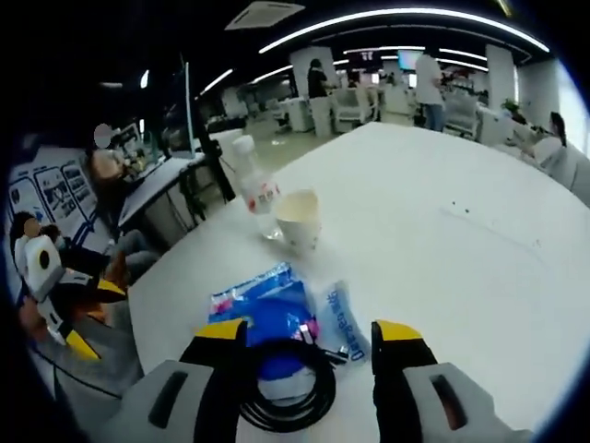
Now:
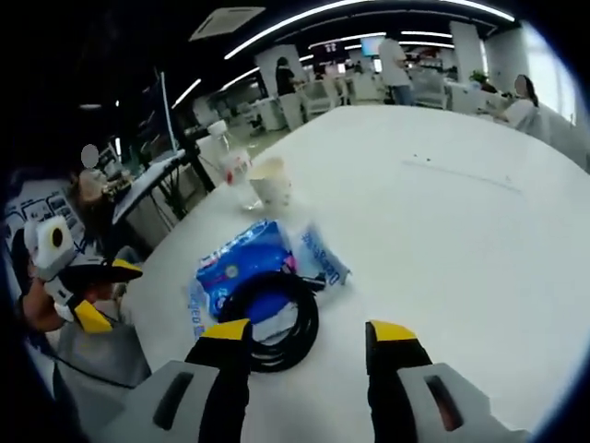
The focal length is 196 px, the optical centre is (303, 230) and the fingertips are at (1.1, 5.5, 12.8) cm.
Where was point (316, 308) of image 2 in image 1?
[334, 380]
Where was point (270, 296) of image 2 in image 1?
[285, 358]
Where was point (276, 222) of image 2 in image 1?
[302, 282]
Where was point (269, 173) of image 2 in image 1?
[300, 215]
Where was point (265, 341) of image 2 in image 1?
[275, 401]
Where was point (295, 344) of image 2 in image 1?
[308, 411]
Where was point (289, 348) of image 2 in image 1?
[301, 413]
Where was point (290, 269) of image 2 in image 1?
[312, 338]
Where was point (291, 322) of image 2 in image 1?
[306, 389]
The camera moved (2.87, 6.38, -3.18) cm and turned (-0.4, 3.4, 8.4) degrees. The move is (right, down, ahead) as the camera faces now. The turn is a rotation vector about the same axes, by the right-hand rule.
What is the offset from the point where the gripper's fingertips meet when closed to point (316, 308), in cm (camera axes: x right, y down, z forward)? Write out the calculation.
Match in image 1: (334, 380)
Lens distortion: too large to triangulate
Estimated depth ≈ 17.0 cm
Right of the camera ≈ 1.2 cm
Down from the camera ≈ 7.2 cm
Offset = (right, down, depth) − fingertips = (1.2, 7.2, 17.0) − (1.1, 5.5, 12.8) = (0.1, 1.7, 4.2) cm
If I closed now, would that point be between the fingertips? no
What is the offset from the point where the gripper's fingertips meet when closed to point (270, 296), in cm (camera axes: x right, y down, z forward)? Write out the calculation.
Match in image 1: (285, 358)
Lens distortion: too large to triangulate
Estimated depth ≈ 20.6 cm
Right of the camera ≈ -3.6 cm
Down from the camera ≈ 7.4 cm
Offset = (right, down, depth) − fingertips = (-3.6, 7.4, 20.6) − (1.1, 5.5, 12.8) = (-4.7, 1.9, 7.8) cm
If I closed now, would that point be between the fingertips? no
